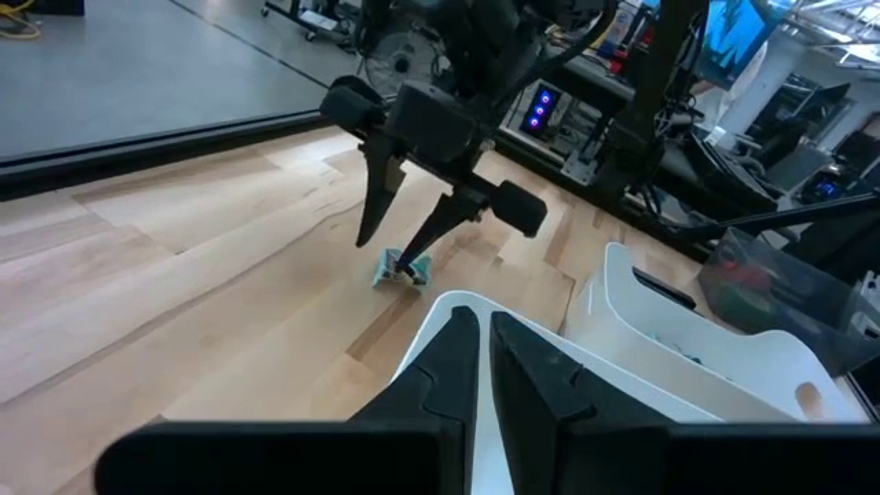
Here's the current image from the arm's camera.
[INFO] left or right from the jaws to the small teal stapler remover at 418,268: Left.
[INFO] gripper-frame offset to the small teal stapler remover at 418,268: 1.3 inches to the left, then 3.3 inches down, then 9.8 inches forward.
